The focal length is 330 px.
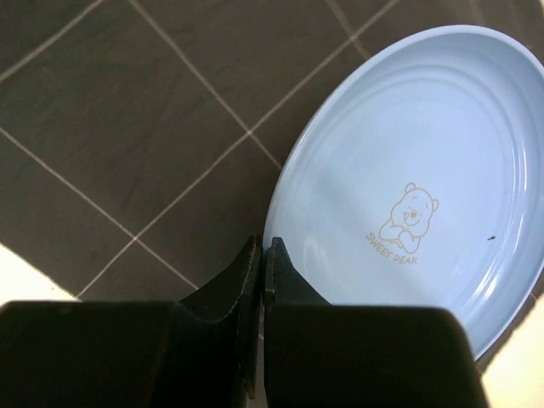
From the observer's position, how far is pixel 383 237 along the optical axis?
18.1cm

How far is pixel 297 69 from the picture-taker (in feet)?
0.65

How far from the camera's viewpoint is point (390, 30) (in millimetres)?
214

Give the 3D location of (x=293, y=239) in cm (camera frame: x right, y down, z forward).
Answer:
(0.7, 1.8, 15.7)

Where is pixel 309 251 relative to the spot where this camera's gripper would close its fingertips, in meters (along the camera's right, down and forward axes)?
(0.021, 0.005, 0.015)

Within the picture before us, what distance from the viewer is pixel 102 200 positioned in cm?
17.6

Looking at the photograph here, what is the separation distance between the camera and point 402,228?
18.3cm

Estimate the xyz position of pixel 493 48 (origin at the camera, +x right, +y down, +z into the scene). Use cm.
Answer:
(9.8, -7.0, 15.1)

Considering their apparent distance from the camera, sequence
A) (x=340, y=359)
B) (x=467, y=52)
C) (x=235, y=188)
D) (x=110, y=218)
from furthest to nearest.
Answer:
(x=235, y=188) > (x=110, y=218) > (x=467, y=52) > (x=340, y=359)

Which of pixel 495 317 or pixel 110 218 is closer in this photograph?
pixel 110 218

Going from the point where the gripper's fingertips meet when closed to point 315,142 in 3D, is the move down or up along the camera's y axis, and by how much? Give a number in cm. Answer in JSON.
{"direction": "up", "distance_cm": 4.5}

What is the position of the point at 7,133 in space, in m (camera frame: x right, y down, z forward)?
(-0.129, -0.032, 0.156)

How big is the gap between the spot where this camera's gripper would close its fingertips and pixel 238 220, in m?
0.06

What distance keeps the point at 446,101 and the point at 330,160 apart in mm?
67

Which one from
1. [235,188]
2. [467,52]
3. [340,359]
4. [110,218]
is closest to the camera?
[340,359]

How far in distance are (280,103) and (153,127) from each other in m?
0.07

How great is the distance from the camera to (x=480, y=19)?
24.0 cm

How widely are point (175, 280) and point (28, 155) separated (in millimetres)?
98

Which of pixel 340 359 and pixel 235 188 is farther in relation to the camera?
pixel 235 188

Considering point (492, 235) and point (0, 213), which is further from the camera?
point (492, 235)

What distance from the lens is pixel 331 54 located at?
0.20 meters

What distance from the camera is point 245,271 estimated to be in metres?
0.10

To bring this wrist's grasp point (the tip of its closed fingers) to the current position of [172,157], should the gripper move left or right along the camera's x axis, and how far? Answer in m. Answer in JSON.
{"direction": "left", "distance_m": 0.053}

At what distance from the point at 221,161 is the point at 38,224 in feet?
0.32

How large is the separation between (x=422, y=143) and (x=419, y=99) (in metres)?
0.02

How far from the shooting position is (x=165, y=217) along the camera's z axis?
18.9 cm

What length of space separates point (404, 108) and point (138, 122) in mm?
135
